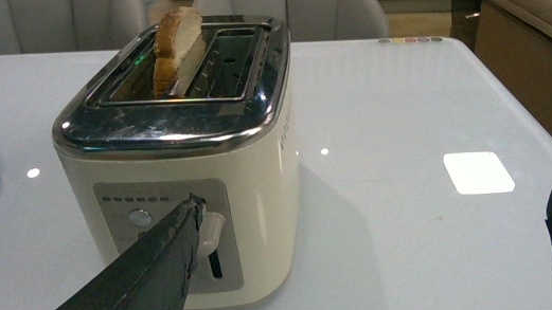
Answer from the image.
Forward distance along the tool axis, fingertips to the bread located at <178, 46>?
0.243 m
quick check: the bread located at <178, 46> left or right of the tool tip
left
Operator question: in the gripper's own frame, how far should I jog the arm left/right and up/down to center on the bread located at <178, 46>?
left by 0.125 m; down by 0.058 m
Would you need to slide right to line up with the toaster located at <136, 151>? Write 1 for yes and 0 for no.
0
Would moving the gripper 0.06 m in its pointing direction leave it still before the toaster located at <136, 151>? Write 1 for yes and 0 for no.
1
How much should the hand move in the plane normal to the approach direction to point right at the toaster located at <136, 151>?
left by 0.117 m; down by 0.076 m
